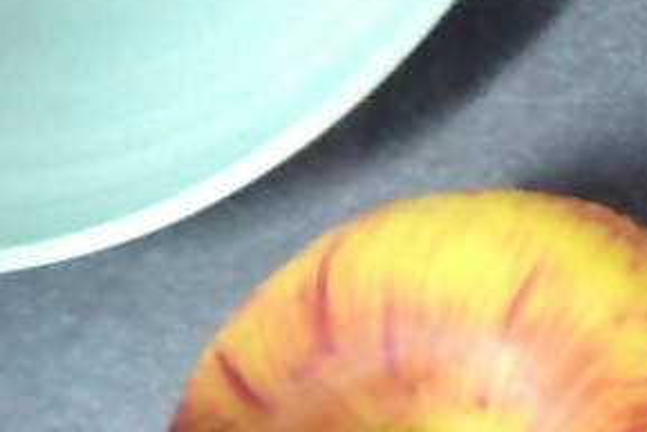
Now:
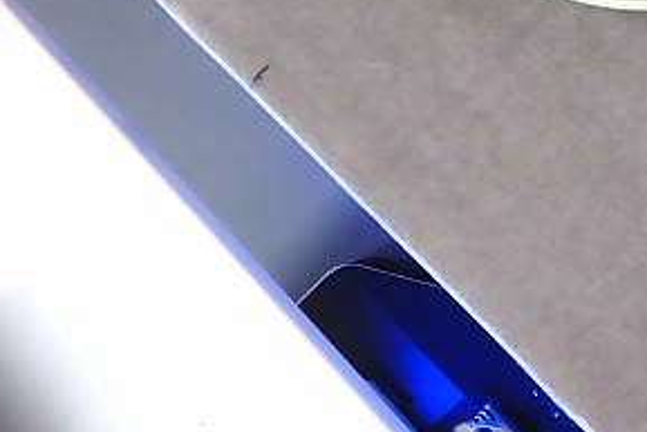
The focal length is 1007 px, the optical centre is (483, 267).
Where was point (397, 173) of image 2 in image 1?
out of view
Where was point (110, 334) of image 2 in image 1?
out of view
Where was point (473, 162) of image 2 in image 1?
out of view
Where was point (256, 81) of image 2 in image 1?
out of view
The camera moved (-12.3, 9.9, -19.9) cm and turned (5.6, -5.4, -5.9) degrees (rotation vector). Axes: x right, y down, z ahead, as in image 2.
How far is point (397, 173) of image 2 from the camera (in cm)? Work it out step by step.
Match in image 1: out of view, so can't triangulate
Estimated depth: about 39.1 cm
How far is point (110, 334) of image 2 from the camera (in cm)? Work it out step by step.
Match in image 1: out of view, so can't triangulate
Estimated depth: about 40.7 cm
